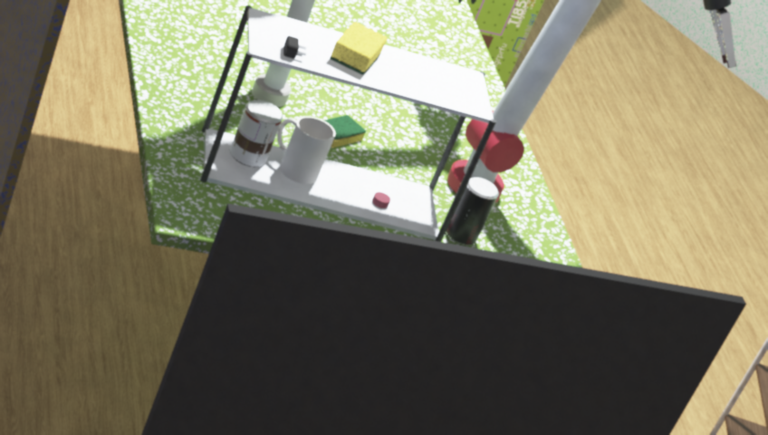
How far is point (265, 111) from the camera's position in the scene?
3.382m

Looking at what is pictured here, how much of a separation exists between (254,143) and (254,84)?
0.978ft

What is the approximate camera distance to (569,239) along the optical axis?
3631mm

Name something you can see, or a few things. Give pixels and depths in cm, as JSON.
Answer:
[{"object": "charger", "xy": [292, 47], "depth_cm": 320.9}, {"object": "mug", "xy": [305, 149], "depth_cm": 338.8}]

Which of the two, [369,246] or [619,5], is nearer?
[369,246]

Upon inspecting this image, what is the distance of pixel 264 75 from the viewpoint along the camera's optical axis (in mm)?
3663

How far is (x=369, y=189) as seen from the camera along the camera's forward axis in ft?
11.478

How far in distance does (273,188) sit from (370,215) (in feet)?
0.646

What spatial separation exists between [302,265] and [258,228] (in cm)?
10.6

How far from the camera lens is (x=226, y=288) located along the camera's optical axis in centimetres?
277.8

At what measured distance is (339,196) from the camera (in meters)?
3.441

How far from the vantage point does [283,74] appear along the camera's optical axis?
3.617 m

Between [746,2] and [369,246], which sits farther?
[746,2]

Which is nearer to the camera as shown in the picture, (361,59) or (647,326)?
(647,326)

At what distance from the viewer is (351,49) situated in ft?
10.670

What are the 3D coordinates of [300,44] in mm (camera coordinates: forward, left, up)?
(3279, 154, 317)

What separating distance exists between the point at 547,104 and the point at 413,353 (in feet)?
9.083

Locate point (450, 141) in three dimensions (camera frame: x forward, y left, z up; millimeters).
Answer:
(3526, -131, 149)
